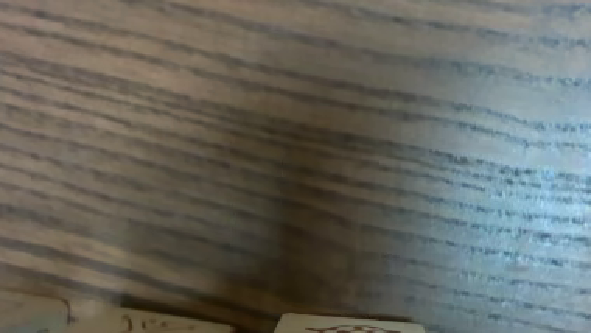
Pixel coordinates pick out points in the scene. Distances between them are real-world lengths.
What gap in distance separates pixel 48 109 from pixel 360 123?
0.077 m

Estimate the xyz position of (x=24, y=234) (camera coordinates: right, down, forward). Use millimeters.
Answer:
(-68, 17, 130)

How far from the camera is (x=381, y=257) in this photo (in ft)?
0.371

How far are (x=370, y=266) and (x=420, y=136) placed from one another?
32 mm

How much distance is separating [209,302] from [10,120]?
0.068 metres

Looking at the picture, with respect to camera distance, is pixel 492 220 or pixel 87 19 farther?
pixel 87 19

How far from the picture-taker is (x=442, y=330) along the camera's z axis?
109 millimetres

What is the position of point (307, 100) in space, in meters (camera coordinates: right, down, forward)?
(0.003, -0.015, 0.119)

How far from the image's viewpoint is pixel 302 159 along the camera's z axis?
0.118 m

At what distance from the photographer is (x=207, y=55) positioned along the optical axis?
0.408 ft

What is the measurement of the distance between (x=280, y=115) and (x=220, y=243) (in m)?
0.033

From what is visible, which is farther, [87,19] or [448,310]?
[87,19]

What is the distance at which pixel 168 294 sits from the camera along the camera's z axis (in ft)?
0.400

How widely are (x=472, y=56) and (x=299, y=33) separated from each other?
0.130 ft

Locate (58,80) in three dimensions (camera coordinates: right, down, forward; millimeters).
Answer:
(-58, -21, 131)

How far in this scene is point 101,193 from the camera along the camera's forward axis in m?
0.127

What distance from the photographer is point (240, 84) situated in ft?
0.401

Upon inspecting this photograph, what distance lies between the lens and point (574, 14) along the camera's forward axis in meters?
0.109

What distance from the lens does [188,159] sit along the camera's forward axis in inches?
4.86
